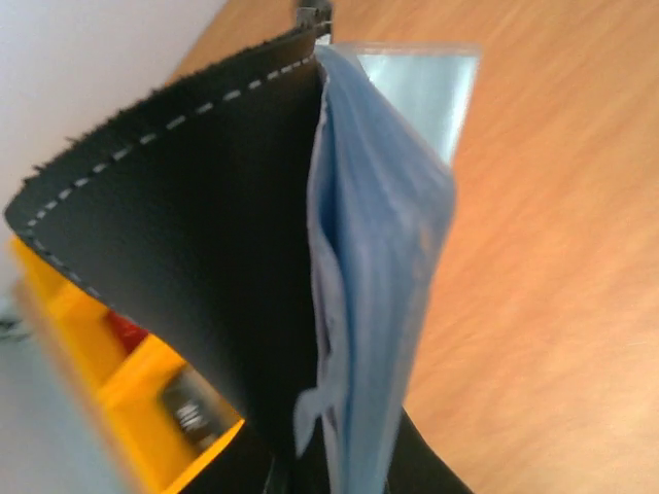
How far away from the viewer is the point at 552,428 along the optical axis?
0.343 metres

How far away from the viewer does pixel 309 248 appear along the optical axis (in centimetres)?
7.3

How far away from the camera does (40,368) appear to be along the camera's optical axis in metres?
0.574

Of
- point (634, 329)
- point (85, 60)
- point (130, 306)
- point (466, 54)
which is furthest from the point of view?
point (85, 60)

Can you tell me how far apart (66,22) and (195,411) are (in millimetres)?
425

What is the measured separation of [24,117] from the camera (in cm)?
44.1

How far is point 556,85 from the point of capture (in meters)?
0.374

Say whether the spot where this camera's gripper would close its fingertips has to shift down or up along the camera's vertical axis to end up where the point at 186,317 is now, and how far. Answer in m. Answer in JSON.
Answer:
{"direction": "up", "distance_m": 0.022}

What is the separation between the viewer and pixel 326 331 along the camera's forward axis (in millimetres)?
74

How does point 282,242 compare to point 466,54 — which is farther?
point 466,54

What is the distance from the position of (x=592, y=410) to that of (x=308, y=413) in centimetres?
36.4

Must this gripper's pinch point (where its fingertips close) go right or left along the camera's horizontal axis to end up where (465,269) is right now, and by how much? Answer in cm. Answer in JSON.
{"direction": "right", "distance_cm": 13.2}

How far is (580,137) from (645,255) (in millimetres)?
116

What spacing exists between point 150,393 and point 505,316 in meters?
0.377

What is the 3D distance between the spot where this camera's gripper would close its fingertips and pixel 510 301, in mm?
318

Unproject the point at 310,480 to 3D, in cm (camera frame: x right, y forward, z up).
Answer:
(-0.3, 7.0, -4.1)

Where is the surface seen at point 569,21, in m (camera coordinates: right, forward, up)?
(0.230, 0.376, 0.210)

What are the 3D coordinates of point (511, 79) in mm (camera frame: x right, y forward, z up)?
(179, 388, 159)

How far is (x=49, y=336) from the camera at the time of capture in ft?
1.830

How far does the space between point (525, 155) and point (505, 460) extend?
276 millimetres

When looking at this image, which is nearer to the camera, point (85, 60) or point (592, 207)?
point (592, 207)

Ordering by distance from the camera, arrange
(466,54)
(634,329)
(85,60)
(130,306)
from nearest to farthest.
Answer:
(130,306) → (634,329) → (466,54) → (85,60)

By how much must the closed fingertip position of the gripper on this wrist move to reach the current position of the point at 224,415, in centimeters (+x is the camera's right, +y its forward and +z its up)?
(-10.7, 32.7, -14.6)

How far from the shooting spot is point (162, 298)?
6.1cm

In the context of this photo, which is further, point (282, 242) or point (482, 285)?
point (482, 285)

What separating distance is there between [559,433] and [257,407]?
369 millimetres

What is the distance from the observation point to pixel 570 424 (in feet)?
1.113
